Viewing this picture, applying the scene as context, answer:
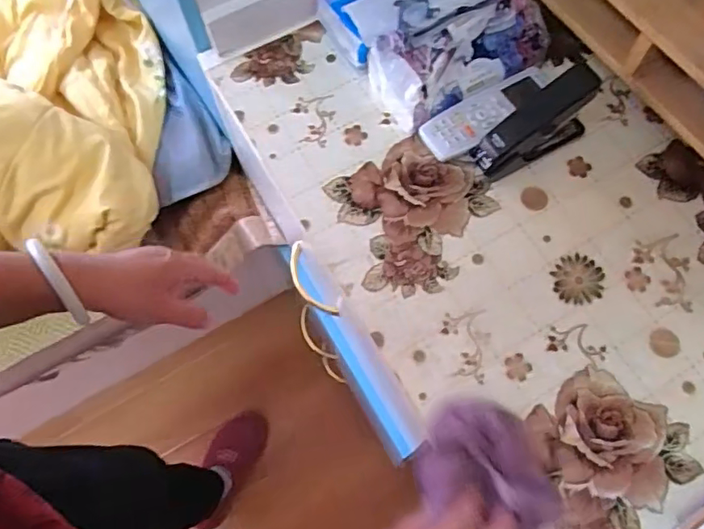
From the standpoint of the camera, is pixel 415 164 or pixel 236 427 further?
pixel 236 427

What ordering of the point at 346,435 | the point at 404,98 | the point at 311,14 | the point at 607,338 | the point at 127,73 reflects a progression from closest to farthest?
the point at 607,338 < the point at 404,98 < the point at 311,14 < the point at 127,73 < the point at 346,435

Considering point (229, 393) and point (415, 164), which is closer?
point (415, 164)

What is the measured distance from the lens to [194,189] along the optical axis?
2.640 feet

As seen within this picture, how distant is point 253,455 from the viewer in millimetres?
1176

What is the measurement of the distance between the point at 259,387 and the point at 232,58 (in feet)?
2.49

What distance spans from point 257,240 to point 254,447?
564 millimetres

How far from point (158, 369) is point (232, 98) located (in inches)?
31.56

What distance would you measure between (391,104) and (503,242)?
18.5 centimetres

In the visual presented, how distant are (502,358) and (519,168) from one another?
0.20m

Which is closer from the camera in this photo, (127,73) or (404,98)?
(404,98)

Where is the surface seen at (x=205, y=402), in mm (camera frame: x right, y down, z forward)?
(-310, 293, 1212)

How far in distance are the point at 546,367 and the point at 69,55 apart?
0.77 m

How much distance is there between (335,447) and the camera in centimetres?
115.4

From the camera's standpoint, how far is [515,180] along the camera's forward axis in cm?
57.0

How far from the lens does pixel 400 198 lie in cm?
56.8

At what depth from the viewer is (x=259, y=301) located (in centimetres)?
122.7

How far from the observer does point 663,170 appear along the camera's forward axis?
22.47 inches

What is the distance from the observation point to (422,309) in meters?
0.53

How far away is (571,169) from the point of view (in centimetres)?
57.7

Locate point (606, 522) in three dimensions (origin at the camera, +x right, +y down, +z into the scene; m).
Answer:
(0.207, 0.209, 0.455)

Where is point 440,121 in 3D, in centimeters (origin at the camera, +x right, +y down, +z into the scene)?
(8.9, -14.5, 56.9)

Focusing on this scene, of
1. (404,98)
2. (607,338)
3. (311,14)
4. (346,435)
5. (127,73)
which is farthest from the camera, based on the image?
(346,435)
